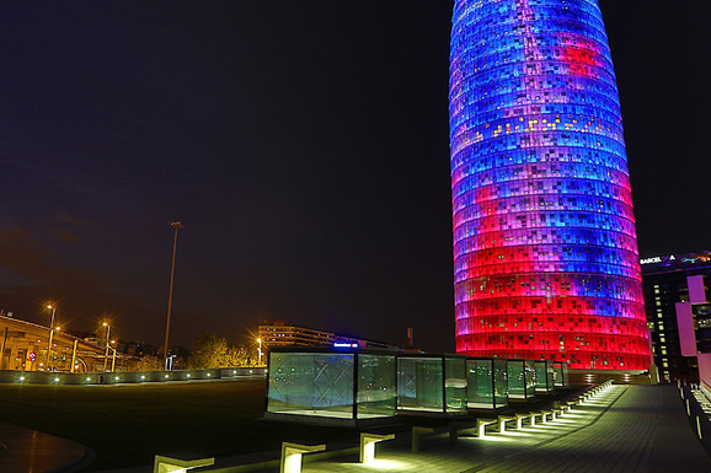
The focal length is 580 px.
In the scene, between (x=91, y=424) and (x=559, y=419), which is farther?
(x=559, y=419)

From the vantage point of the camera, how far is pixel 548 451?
64.6ft

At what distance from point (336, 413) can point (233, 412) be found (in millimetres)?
5306

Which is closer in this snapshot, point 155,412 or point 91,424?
point 91,424

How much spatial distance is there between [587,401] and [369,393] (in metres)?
30.5

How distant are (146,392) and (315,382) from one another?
18.7 metres

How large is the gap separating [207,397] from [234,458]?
2321cm

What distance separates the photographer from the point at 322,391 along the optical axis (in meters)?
24.3

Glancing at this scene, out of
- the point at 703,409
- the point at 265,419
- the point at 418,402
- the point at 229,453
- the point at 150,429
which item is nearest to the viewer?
the point at 229,453

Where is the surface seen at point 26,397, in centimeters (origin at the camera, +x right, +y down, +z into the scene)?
(-1717, 847, 2856)

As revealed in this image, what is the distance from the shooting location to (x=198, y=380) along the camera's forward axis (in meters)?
56.3

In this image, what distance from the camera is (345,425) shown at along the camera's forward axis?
23407 mm

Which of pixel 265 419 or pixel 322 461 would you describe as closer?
pixel 322 461

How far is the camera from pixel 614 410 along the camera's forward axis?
39114 mm

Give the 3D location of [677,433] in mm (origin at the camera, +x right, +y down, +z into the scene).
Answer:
(12615, 7907, 25566)

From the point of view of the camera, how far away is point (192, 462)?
934 cm

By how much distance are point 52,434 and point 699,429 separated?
2285 centimetres

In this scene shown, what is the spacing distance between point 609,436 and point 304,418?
468 inches

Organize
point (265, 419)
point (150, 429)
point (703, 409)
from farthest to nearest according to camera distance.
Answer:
point (703, 409) > point (265, 419) > point (150, 429)

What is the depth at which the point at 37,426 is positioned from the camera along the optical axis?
17.1m

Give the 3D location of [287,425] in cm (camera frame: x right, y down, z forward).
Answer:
(-279, 740, 2271)

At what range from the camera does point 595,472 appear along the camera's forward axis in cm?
1574

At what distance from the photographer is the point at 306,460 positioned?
1479 cm
